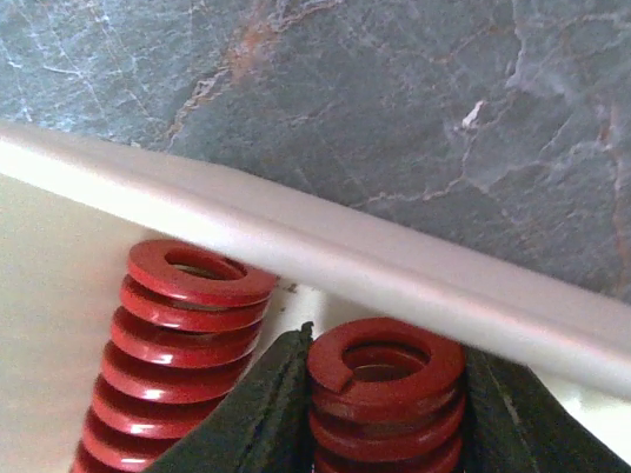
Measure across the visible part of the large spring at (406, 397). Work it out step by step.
True size ≈ 2.6 cm
Endpoints: (312, 397), (464, 397)
Apparent size = 464 - 312 = 152 px
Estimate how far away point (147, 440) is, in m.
0.084
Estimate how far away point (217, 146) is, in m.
0.111
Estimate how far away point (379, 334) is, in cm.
8.8
